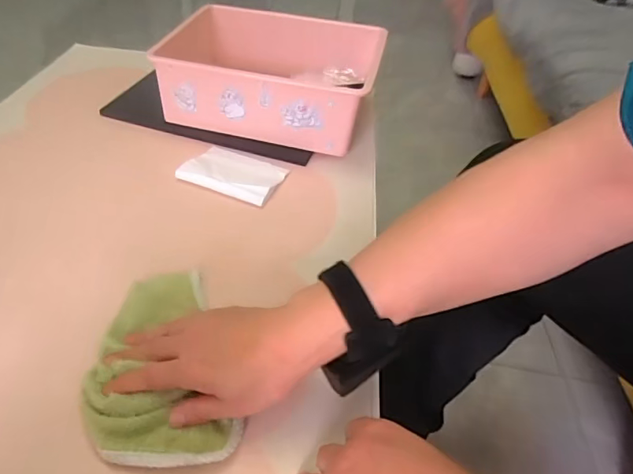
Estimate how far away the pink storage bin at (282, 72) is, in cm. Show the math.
Edge pixels: (150, 49), (368, 94)
Physical span ~ 34.2 cm
Span in the image = sqrt((368 - 150)**2 + (94 - 49)**2) = 223 px
Focal length ~ 470 px
Distance from the camera = focal length * physical span / span in the image = 470 * 34.2 / 223 = 72.1 cm
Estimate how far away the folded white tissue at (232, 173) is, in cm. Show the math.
Edge pixels: (175, 176), (289, 171)
Physical span ~ 15.2 cm
Span in the image = sqrt((289 - 175)**2 + (176 - 171)**2) = 114 px
Distance from the camera = focal length * physical span / span in the image = 470 * 15.2 / 114 = 62.7 cm
